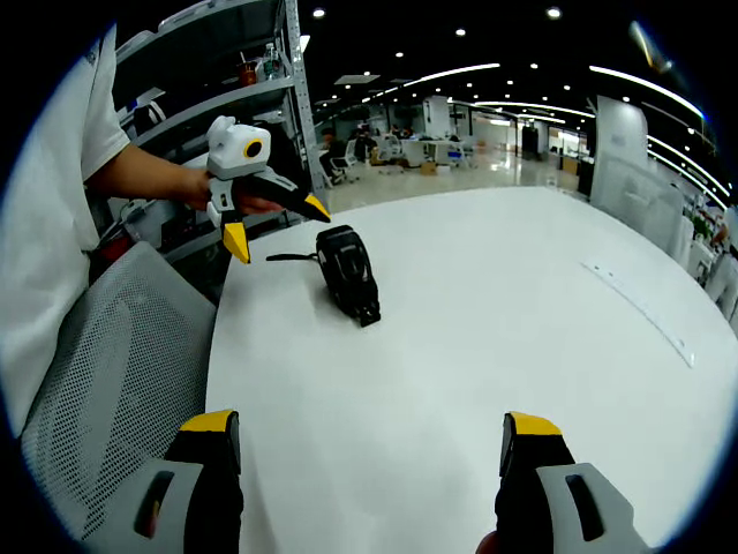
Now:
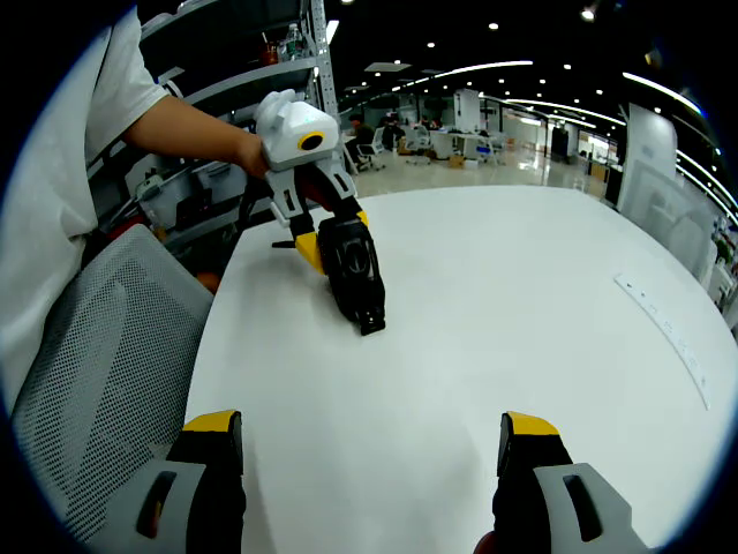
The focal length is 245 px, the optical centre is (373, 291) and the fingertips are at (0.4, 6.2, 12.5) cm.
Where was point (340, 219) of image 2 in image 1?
[336, 230]
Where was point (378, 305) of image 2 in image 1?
[373, 300]
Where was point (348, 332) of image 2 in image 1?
[348, 326]
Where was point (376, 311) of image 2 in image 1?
[372, 305]
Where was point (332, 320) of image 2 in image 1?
[333, 317]
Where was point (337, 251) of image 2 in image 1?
[336, 256]
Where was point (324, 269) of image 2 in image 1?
[323, 274]
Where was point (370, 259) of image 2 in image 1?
[364, 262]
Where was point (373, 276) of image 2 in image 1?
[366, 276]
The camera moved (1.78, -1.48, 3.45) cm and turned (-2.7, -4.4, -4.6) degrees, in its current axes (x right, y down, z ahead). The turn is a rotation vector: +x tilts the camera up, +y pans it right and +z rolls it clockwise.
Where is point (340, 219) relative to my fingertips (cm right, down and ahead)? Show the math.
Match in image 1: (336, 230)
Lens distortion: small
With the camera's turn undone = (336, 230) rotated by (2.7, 4.4, 4.6) degrees = (360, 216)
Disparity in x = 360 − 340 = 20 px
Pixels from centre = 360 − 373 = -13 px
Depth = (focal length × move right − pixels from centre × move ahead) / disparity = (245 × 1.78 − (-13) × 3.45) / 20 = (436.1 − (-44.85)) / 20 = 480.95 / 20 = 24.0 cm
Right of the camera ≈ -3.3 cm
Down from the camera ≈ -7.3 cm
From the fingertips = (right, down, depth) − fingertips = (-3.3, -7.3, 24.0) − (0.4, 6.2, 12.5) = (-3.7, -13.5, 11.5) cm
Is that point where the fingertips would close? no
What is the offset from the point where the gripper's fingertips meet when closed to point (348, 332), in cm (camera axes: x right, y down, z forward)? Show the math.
Match in image 1: (348, 326)
Lens distortion: small
With the camera's turn undone = (348, 326) rotated by (2.7, 4.4, 4.6) degrees = (365, 313)
Disparity in y = 313 − 332 = -19 px
Pixels from centre = 313 − 291 = 22 px
Depth = (focal length × move down − pixels from centre × move ahead) / disparity = (245 × (-1.48) − 22 × 3.45) / (-19) = (-362.6 − 75.9) / (-19) = -438.5 / (-19) = 23.1 cm
Right of the camera = (x − centre x) × depth / focal length = (348 − 373) × 23.1 / 245 = -2.4 cm
Down from the camera = (y − centre y) × depth / focal length = (332 − 291) × 23.1 / 245 = 3.9 cm
From the fingertips = (right, down, depth) − fingertips = (-2.4, 3.9, 23.1) − (0.4, 6.2, 12.5) = (-2.8, -2.3, 10.6) cm
Is that point where the fingertips would close? no
